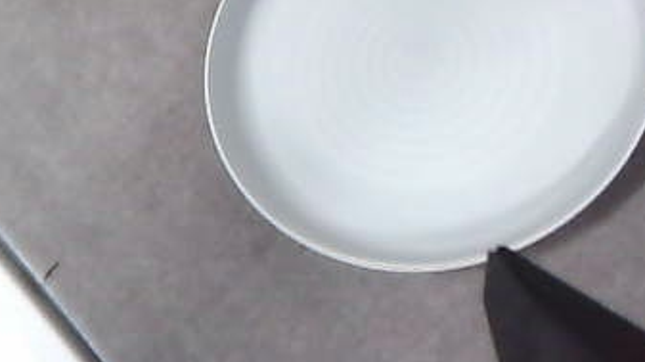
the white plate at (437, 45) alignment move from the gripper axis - Right: 8.8 centimetres; down: 5.0 centimetres
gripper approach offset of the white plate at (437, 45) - 24.1 centimetres
